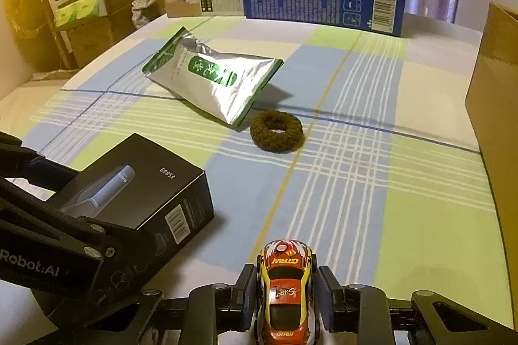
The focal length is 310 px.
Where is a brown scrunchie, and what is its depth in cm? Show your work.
Location: (276, 142)
Endpoints: (250, 131), (302, 131)
Apparent size = 302 - 250 = 52 px
Actual size ~ 4.4 cm
Distance = focal length * actual size / apparent size = 310 * 4.4 / 52 = 26.2 cm
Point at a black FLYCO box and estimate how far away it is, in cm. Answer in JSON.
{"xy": [142, 187], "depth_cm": 16.9}
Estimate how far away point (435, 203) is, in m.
0.21
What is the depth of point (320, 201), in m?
0.22
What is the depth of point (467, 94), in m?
0.30
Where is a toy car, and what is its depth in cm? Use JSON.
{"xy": [287, 322], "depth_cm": 11.9}
